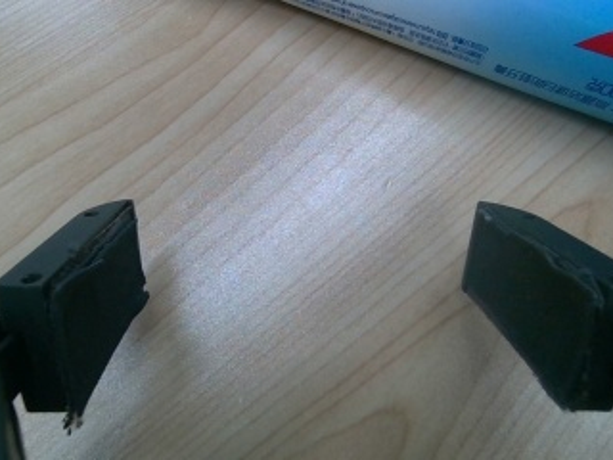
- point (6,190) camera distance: 11.4 centimeters
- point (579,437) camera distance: 10.3 centimeters
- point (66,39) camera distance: 13.4 centimeters
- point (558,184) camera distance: 12.7 centimeters
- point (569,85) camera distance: 11.8 centimeters
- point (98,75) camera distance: 13.0 centimeters
